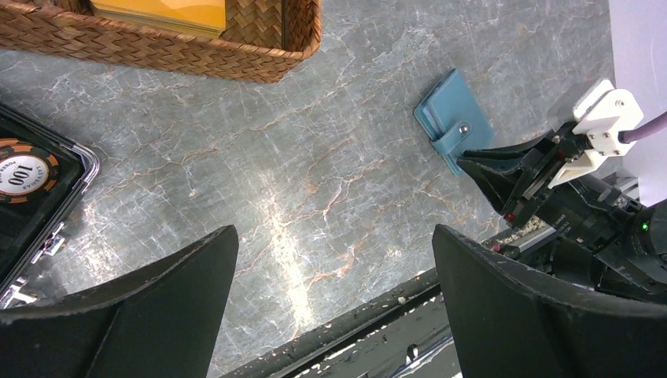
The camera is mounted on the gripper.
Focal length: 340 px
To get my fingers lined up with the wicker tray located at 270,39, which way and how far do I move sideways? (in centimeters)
left 5.8 cm
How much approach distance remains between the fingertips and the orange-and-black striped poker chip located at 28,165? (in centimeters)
~6.3 cm
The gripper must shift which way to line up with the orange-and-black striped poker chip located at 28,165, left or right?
left
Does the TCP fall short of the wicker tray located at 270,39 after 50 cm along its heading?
no
